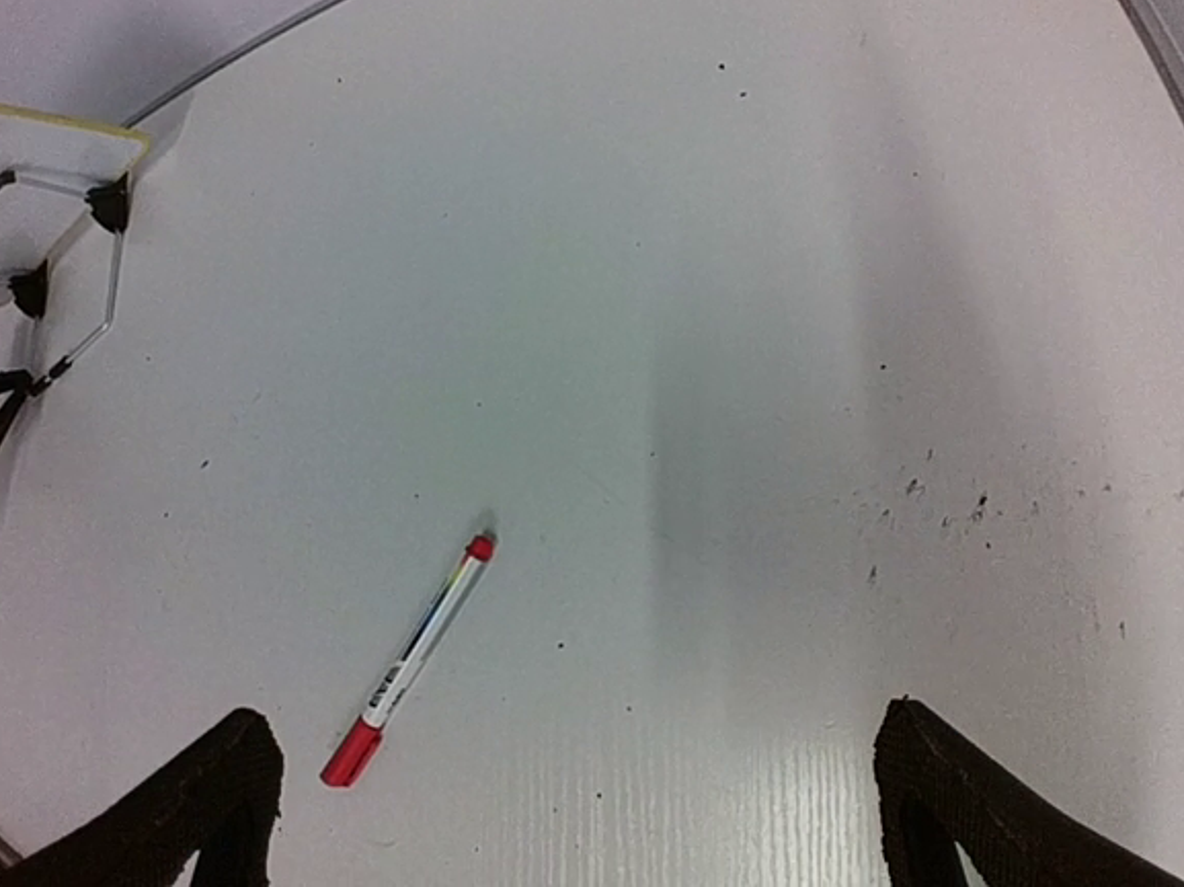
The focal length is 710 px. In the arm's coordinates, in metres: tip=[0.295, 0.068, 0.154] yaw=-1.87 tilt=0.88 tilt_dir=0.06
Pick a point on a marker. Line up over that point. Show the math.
Marker: pixel (362, 738)
Going straight down, the gripper lands at: (762, 678)
Error right in the image ≈ -0.174 m
Error up in the image ≈ -0.031 m
Image right, in the arm's axes = (cos(yaw), sin(yaw)) = (cos(-1.87), sin(-1.87)) = (-0.295, -0.956)
Image up, in the arm's axes = (-sin(yaw), cos(yaw)) = (0.956, -0.295)
Move = error right × image right + error up × image up = -0.174 × (-0.295, -0.956) + (-0.031) × (0.956, -0.295) = (0.022, 0.175) m
New position = tip + move = (0.295, 0.068) + (0.022, 0.175) = (0.317, 0.243) m
Distance to move = √(0.022² + 0.175²) = 0.176 m
Lined up before moving (within 0.02 m)? 0.176 ≥ 0.02, so no
